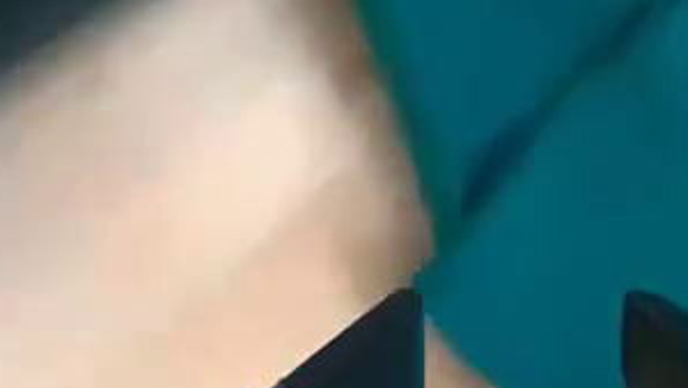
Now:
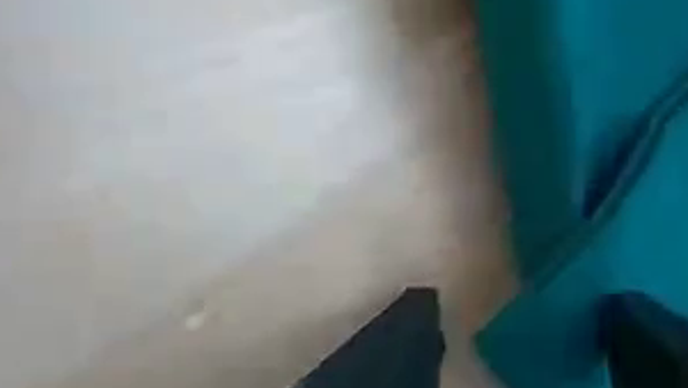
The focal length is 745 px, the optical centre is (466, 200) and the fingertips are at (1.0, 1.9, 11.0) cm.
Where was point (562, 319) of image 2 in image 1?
[474, 271]
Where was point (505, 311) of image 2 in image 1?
[426, 267]
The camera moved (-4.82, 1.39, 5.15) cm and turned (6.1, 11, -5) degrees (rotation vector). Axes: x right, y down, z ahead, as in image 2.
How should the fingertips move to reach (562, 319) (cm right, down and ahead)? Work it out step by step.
In image 1: (474, 271)
Lens distortion: small
Corrected for the turn = (474, 271) rotated by (-6.1, -11, 5) degrees = (318, 348)
Shift in x = 318 - 562 = -244 px
Pixels from centre = 318 - 466 = -148 px
Depth = (focal length * move right - pixels from centre * move ahead) / shift = (745 * (-4.82) - (-148) * 5.15) / (-244) = (-3590.9 - (-762.2)) / (-244) = -2828.7 / (-244) = 11.6 cm
Right of the camera = (x - centre x) * depth / focal length = (562 - 466) * 11.6 / 745 = 1.5 cm
Down from the camera = (y - centre y) * depth / focal length = (319 - 200) * 11.6 / 745 = 1.9 cm
From the fingertips = (right, down, depth) - fingertips = (1.5, 1.9, 11.6) - (1.0, 1.9, 11.0) = (0.5, 0.0, 0.6) cm
Would the fingertips close on that exact spot? maybe
